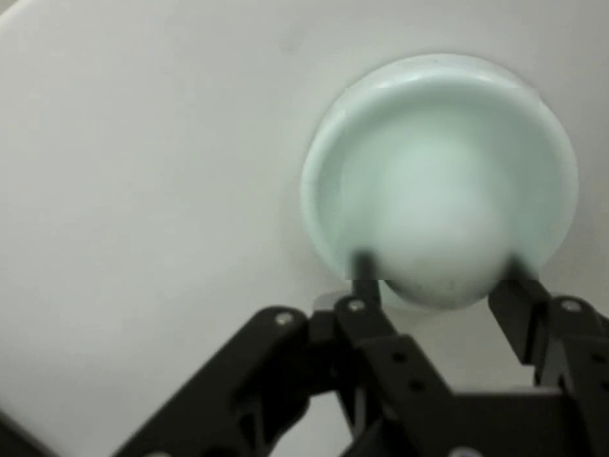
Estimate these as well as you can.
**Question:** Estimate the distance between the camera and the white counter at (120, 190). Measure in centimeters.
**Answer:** Approx. 21.2 centimetres

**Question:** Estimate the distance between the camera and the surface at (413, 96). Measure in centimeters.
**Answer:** Approx. 15.3 centimetres

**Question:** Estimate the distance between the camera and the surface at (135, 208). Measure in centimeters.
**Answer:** Approx. 21.6 centimetres

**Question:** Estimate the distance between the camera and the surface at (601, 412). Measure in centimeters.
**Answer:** Approx. 7.5 centimetres

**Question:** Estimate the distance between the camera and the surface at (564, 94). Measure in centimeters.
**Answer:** Approx. 16.2 centimetres

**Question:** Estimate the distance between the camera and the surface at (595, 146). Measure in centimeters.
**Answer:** Approx. 17.0 centimetres

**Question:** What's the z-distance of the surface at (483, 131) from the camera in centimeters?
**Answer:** Approx. 15.6 centimetres

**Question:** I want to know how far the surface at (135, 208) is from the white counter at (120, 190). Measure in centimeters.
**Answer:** Approx. 1.0 centimetres

